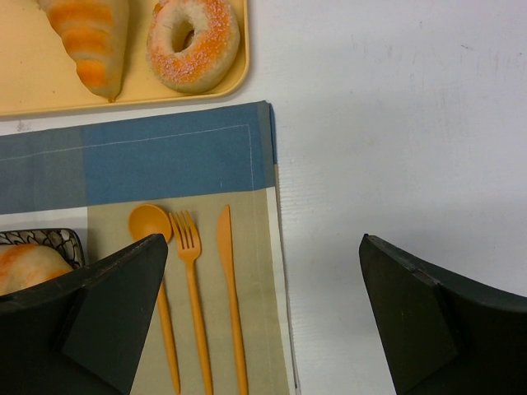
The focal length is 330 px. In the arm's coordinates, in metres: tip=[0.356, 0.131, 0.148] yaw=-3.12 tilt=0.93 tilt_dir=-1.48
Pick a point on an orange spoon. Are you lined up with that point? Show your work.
Orange spoon: at (149, 220)
Spot straight below the gripper: (278, 230)
Offset right in the picture ≈ -0.119 m
Offset up in the picture ≈ 0.009 m
Picture right, in the arm's axes = (cos(yaw), sin(yaw)) = (cos(-3.12), sin(-3.12)) = (-1.000, -0.022)
Picture up, in the arm's axes = (-sin(yaw), cos(yaw)) = (0.022, -1.000)
Move = offset right · picture right + offset up · picture up = -0.119 · (-1.000, -0.022) + 0.009 · (0.022, -1.000) = (0.119, -0.006) m
New position = tip + move = (0.356, 0.131) + (0.119, -0.006) = (0.475, 0.125) m
Distance to move = √(0.119² + (-0.006)²) = 0.119 m
Lined up (within 0.02 m)? 0.119 ≥ 0.02, so no
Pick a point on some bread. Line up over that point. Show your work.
Bread: at (92, 26)
Spot straight below the gripper: (278, 230)
Offset right in the picture ≈ -0.158 m
Offset up in the picture ≈ 0.177 m
Picture right, in the arm's axes = (cos(yaw), sin(yaw)) = (cos(-3.12), sin(-3.12)) = (-1.000, -0.022)
Picture up, in the arm's axes = (-sin(yaw), cos(yaw)) = (0.022, -1.000)
Move = offset right · picture right + offset up · picture up = -0.158 · (-1.000, -0.022) + 0.177 · (0.022, -1.000) = (0.162, -0.174) m
New position = tip + move = (0.356, 0.131) + (0.162, -0.174) = (0.518, -0.043) m
Distance to move = √(0.162² + (-0.174)²) = 0.238 m
Lined up before moving (within 0.02 m)? 0.238 ≥ 0.02, so no
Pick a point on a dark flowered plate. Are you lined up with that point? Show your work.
Dark flowered plate: at (62, 240)
Spot straight below the gripper: (278, 230)
Offset right in the picture ≈ -0.194 m
Offset up in the picture ≈ -0.010 m
Picture right, in the arm's axes = (cos(yaw), sin(yaw)) = (cos(-3.12), sin(-3.12)) = (-1.000, -0.022)
Picture up, in the arm's axes = (-sin(yaw), cos(yaw)) = (0.022, -1.000)
Move = offset right · picture right + offset up · picture up = -0.194 · (-1.000, -0.022) + (-0.010) · (0.022, -1.000) = (0.194, 0.014) m
New position = tip + move = (0.356, 0.131) + (0.194, 0.014) = (0.550, 0.145) m
Distance to move = √(0.194² + 0.014²) = 0.195 m
Lined up (within 0.02 m)? 0.195 ≥ 0.02, so no
